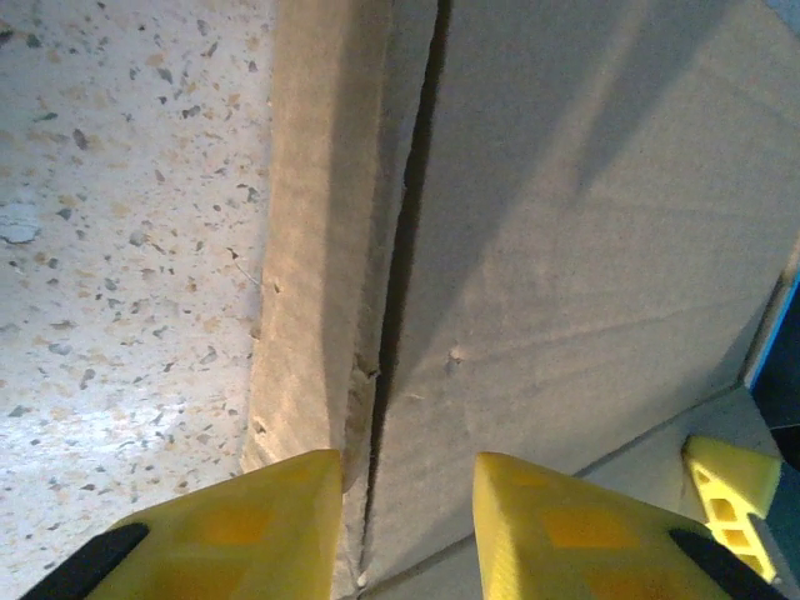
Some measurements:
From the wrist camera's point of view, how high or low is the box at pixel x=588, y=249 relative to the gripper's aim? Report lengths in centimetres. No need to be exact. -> 2 centimeters up
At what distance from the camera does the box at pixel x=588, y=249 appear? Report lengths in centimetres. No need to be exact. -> 14 centimeters
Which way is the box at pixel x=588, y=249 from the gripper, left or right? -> right
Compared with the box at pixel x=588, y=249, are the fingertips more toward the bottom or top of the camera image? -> bottom
